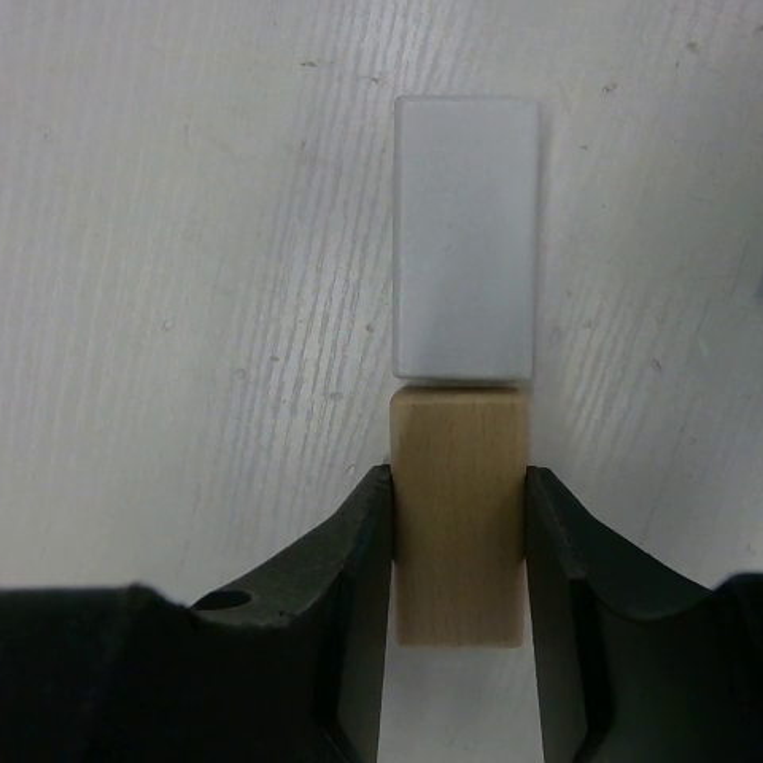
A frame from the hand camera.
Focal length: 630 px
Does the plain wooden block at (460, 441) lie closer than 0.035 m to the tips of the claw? yes
